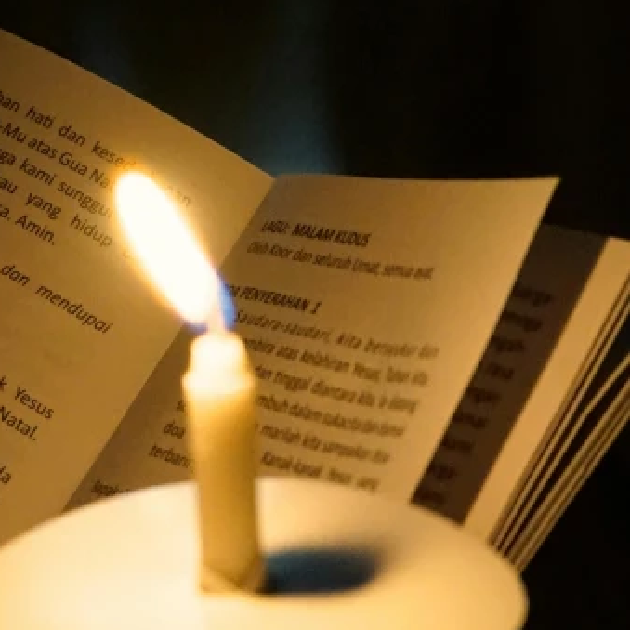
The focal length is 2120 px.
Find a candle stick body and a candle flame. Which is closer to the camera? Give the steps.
Candle stick body: pixel (223, 459), depth ≈ 35.8 cm
Candle flame: pixel (170, 251), depth ≈ 40.1 cm
Compare the depths: 35.8 < 40.1
Closer: candle stick body
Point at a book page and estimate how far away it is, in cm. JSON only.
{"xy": [350, 329], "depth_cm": 51.2}
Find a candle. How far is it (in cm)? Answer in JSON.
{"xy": [216, 472], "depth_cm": 35.9}
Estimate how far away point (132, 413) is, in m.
0.533
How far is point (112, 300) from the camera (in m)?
0.547
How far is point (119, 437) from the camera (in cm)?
53.2
